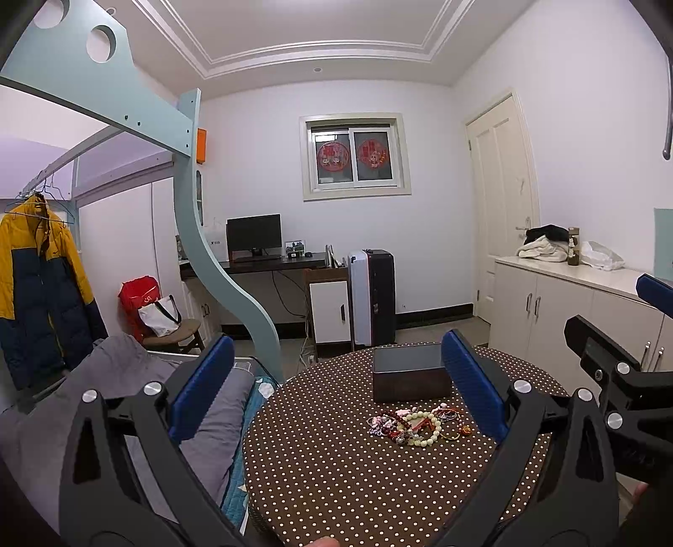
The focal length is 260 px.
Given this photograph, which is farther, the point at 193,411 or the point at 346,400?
the point at 346,400

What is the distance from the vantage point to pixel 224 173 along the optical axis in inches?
87.25

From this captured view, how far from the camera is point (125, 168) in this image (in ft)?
2.562

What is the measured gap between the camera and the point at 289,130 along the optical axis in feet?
7.268

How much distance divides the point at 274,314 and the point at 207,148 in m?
1.772

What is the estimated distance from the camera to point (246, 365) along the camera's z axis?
85.6 cm

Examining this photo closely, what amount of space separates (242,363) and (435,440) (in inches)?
30.67

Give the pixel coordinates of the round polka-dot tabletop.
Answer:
(337, 497)

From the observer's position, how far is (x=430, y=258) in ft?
7.809

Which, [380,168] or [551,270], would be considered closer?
[551,270]

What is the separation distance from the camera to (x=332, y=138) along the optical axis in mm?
2327

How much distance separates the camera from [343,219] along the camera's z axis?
2324 millimetres

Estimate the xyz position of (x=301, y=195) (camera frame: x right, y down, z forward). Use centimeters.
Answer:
(-32.9, -58.8, 228.5)

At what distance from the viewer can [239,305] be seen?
89.0 cm

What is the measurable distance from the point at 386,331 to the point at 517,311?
1021 mm

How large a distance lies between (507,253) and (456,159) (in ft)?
3.544

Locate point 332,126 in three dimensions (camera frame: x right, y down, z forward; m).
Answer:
(-0.052, -1.301, 2.308)

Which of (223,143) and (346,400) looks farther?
(223,143)
